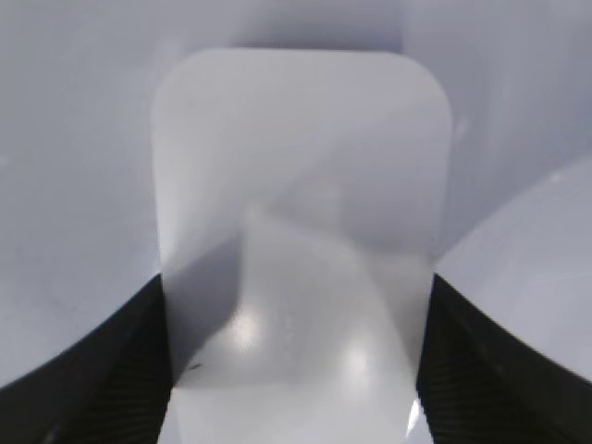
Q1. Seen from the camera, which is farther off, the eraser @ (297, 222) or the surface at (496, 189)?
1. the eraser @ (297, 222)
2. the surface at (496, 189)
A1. 2

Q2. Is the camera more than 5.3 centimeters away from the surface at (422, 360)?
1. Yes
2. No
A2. 1

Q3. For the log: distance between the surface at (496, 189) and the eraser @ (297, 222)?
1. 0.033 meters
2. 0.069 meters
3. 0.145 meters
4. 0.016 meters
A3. 2

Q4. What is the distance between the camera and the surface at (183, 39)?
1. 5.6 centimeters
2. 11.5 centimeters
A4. 2

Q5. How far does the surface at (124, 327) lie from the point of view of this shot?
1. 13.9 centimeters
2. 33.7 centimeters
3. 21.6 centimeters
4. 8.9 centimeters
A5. 4

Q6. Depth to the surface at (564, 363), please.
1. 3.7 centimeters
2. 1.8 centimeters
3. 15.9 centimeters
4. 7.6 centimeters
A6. 3

